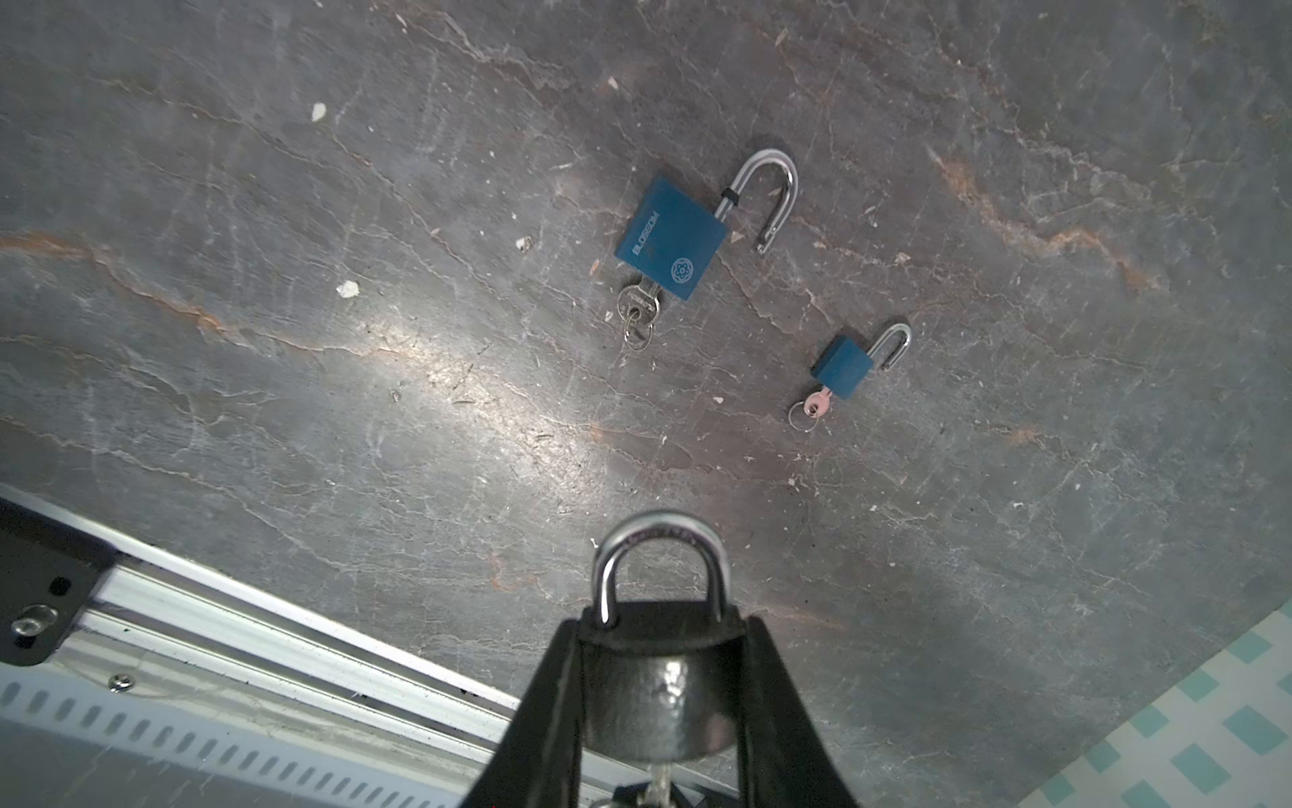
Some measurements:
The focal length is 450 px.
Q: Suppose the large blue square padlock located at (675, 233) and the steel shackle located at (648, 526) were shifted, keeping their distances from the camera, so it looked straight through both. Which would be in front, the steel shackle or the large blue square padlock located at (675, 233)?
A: the steel shackle
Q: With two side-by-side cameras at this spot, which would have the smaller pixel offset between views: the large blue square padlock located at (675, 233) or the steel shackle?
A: the large blue square padlock
